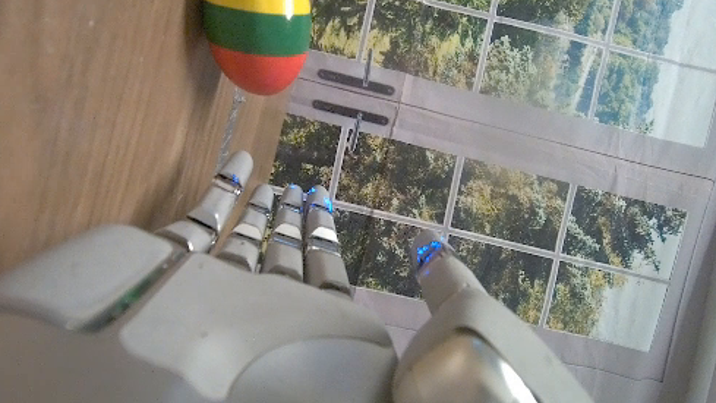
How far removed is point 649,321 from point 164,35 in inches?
31.16

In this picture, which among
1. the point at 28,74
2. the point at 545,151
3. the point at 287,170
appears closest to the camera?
the point at 28,74

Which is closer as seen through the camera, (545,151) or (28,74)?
(28,74)

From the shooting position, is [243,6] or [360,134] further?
[360,134]

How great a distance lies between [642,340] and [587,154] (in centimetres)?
31.4

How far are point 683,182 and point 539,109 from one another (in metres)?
0.271

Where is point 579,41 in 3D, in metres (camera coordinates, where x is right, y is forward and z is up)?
(0.360, 0.566, 0.242)

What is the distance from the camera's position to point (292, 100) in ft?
1.692

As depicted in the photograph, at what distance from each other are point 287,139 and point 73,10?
0.430 meters

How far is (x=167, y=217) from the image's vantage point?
0.603 ft

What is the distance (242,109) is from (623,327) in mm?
699

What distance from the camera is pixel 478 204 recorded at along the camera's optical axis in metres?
0.562

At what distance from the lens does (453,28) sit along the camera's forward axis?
54.4cm

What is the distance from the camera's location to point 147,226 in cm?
16.3

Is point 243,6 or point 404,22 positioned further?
point 404,22

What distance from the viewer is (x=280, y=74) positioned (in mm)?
173

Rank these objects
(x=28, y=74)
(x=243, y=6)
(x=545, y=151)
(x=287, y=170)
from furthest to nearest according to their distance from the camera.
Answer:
(x=545, y=151)
(x=287, y=170)
(x=243, y=6)
(x=28, y=74)

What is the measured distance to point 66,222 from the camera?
10.7cm

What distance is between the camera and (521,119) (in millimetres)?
563

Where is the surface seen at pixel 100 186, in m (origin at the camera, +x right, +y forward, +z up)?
(-0.101, 0.120, 0.005)

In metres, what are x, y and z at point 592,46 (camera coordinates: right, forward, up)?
(0.382, 0.569, 0.236)

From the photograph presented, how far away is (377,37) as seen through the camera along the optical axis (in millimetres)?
530

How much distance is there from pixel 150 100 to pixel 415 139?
44.7cm
